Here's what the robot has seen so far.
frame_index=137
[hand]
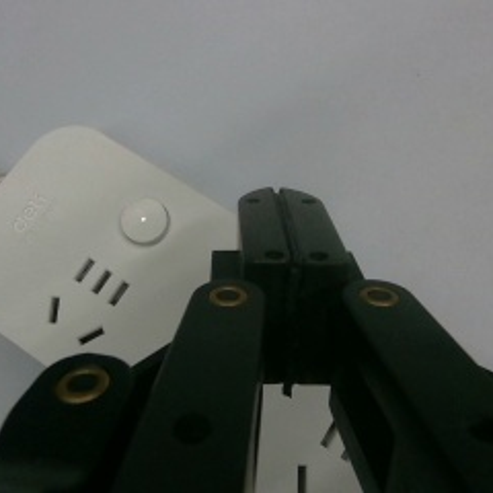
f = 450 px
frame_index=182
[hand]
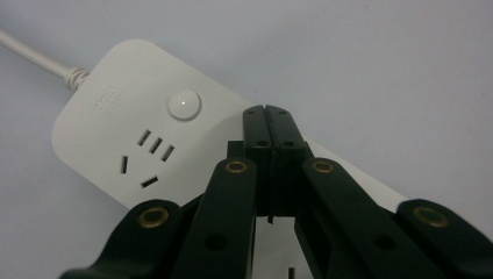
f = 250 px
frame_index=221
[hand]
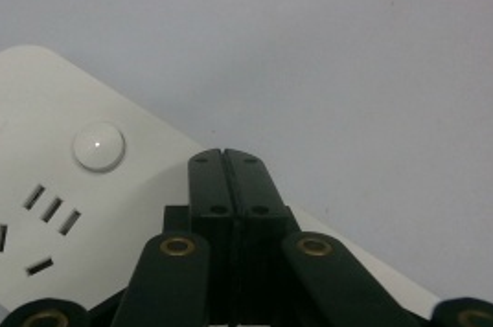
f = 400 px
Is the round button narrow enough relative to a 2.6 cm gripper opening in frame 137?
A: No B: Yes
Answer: B
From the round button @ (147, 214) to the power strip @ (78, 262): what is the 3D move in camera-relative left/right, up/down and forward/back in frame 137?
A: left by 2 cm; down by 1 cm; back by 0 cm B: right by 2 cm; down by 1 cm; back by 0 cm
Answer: A
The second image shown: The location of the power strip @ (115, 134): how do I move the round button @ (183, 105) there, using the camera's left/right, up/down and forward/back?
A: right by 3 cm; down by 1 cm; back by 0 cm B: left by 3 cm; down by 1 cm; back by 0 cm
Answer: B
